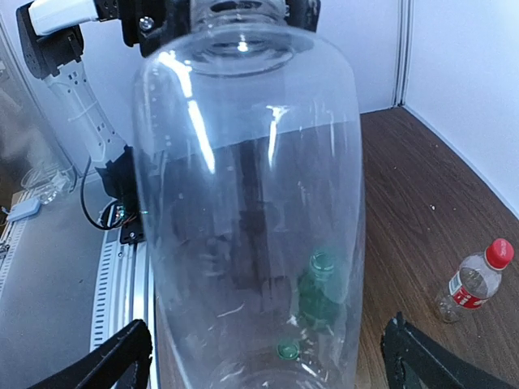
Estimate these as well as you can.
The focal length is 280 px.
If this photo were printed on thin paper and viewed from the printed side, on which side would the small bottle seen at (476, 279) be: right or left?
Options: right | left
right
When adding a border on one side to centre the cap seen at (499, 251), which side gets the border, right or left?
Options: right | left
right
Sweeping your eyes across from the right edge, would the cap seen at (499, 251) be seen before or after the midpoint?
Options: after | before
before
